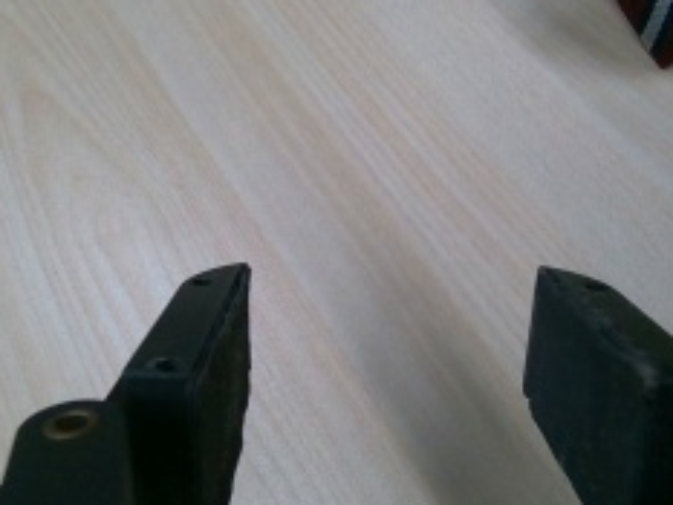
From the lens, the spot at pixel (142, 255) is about 6.6 inches away.
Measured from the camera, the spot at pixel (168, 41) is 7.3 inches away.
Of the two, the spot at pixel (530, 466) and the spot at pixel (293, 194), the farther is the spot at pixel (293, 194).
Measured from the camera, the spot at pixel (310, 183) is 6.5 inches away.
